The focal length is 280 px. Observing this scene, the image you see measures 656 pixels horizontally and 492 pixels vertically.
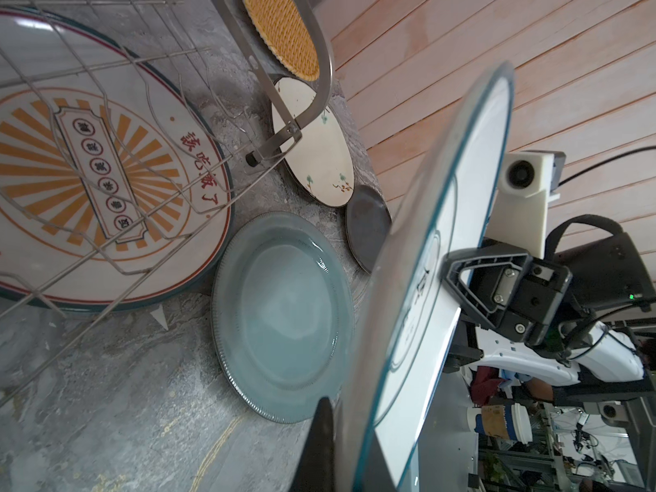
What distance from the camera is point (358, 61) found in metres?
0.65

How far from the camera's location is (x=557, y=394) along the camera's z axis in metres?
0.43

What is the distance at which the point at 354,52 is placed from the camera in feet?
2.12

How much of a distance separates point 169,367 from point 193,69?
0.942ft

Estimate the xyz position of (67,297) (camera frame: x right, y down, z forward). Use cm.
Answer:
(-15.8, 2.9, 17.4)

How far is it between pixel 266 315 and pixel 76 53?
25.7 centimetres

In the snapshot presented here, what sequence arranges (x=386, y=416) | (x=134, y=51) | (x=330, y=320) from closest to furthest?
(x=386, y=416), (x=134, y=51), (x=330, y=320)

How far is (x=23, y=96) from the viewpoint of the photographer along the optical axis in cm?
19.5

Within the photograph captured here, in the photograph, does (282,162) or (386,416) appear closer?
(386,416)

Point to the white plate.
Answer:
(479,136)

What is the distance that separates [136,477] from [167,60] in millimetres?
342

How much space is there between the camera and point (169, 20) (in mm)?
307

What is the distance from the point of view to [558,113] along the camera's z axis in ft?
1.74

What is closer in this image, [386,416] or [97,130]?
[386,416]

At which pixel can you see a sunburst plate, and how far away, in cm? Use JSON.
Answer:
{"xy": [82, 183], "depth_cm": 20.8}

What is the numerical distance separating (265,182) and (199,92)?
11.2 cm

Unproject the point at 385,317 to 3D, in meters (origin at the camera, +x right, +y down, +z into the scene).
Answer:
(0.014, 0.016, 0.063)

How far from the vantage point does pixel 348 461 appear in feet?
0.21

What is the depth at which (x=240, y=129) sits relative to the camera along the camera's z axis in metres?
0.35
